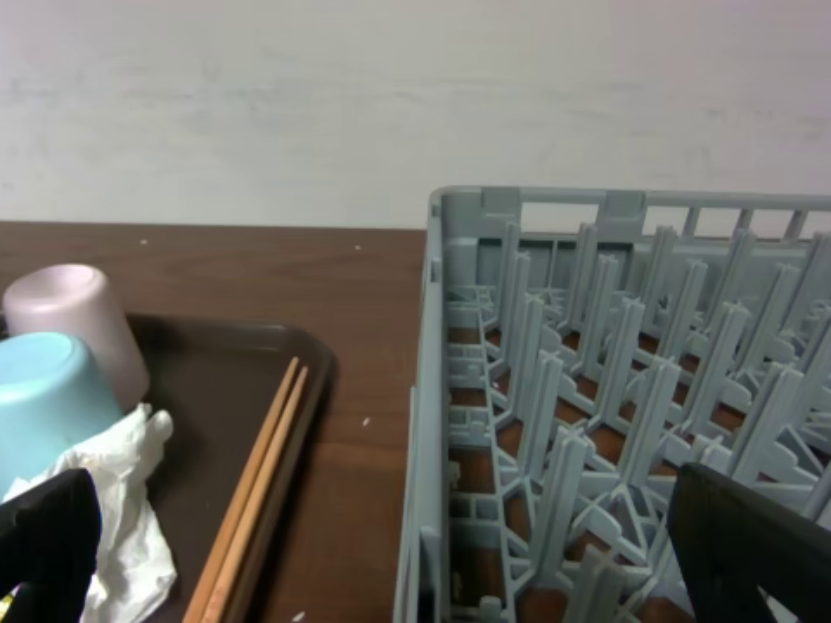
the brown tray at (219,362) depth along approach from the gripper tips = 27.7 cm
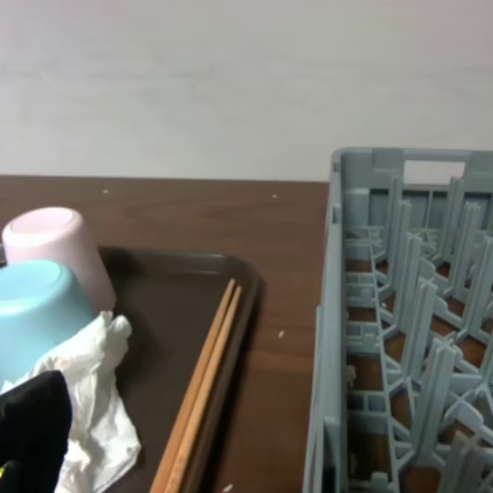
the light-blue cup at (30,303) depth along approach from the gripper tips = 14.0 cm
